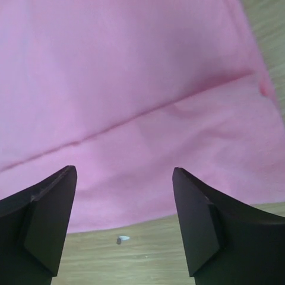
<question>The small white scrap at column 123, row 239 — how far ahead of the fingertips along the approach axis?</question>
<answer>1.4 cm.</answer>
